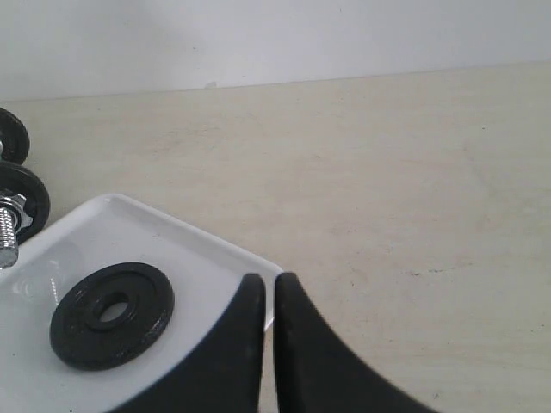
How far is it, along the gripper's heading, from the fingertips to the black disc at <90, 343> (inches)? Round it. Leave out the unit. 6
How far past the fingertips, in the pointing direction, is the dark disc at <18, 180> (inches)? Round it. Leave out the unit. 11
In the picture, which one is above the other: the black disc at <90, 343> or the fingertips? the fingertips
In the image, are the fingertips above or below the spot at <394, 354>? above
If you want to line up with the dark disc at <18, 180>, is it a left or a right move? left
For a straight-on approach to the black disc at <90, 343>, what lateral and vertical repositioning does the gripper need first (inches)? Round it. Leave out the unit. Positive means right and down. [-5, 5]
